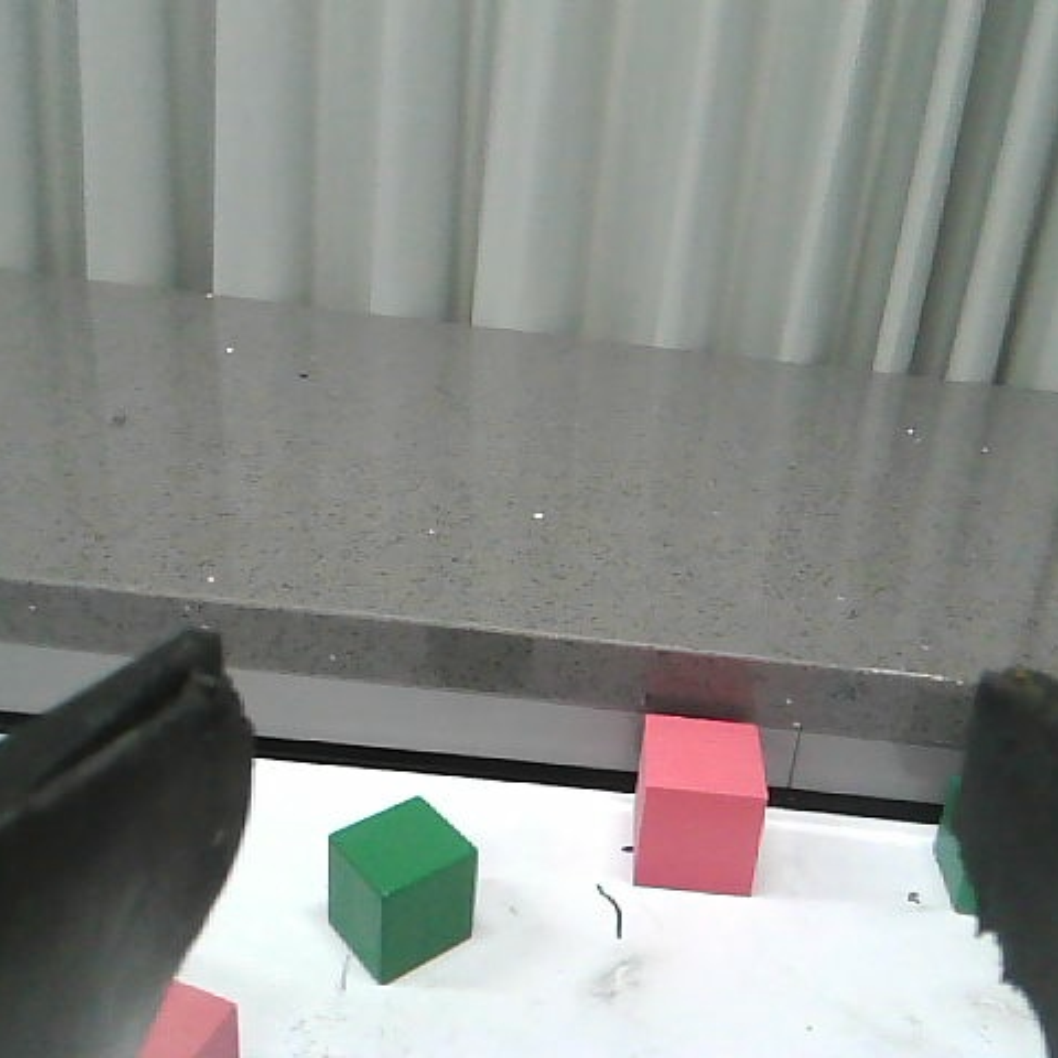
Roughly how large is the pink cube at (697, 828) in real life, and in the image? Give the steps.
Physical size ≈ 8.2 cm
Endpoints: (691, 890), (709, 721)
Size in pixels = √((709 − 691)² + (890 − 721)²) = 170 px
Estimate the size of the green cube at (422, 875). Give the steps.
Physical size ≈ 7.3 cm
Endpoints: (330, 922), (474, 850)
Size in pixels = √((474 − 330)² + (922 − 850)²) = 161 px
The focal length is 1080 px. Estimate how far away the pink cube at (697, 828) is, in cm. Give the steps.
Depth = focal length × physical size / size in pixels = 1080 × 8.2 / 170 = 52.1 cm
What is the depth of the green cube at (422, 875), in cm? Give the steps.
Depth = focal length × physical size / size in pixels = 1080 × 7.3 / 161 = 49.0 cm
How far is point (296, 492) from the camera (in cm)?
69.9
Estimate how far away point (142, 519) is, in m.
0.64
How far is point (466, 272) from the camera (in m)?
1.18
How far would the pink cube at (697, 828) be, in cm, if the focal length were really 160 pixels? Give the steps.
Depth = focal length × physical size / size in pixels = 160 × 8.2 / 170 = 7.7 cm
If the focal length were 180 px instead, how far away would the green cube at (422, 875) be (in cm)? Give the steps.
Depth = focal length × physical size / size in pixels = 180 × 7.3 / 161 = 8.2 cm
